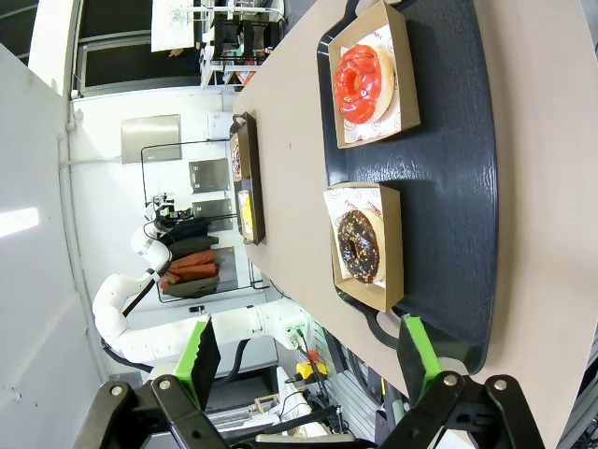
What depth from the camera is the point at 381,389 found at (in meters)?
0.729

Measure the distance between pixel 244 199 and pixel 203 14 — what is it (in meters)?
2.858

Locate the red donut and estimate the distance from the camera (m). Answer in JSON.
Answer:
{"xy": [363, 82], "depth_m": 0.337}

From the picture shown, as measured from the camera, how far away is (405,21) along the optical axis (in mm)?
302

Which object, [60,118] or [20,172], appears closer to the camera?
[20,172]

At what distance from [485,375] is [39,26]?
5.215 meters

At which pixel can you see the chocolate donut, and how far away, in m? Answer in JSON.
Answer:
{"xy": [359, 245], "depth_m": 0.412}

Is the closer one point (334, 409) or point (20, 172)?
point (334, 409)

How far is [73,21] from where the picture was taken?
3.156 m

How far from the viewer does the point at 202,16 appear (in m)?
2.821

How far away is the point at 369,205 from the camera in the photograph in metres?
0.389

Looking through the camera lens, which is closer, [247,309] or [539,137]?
[539,137]

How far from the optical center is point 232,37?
112.37 inches

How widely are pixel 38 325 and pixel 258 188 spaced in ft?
9.500

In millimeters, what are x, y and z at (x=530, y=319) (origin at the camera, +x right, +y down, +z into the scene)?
(190, 73, 227)

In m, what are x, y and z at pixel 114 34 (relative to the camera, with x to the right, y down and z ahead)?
(-2.578, -2.739, 3.660)

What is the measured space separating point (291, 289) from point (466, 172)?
586 millimetres

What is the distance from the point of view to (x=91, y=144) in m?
3.769

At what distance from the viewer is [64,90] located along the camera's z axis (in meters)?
3.297
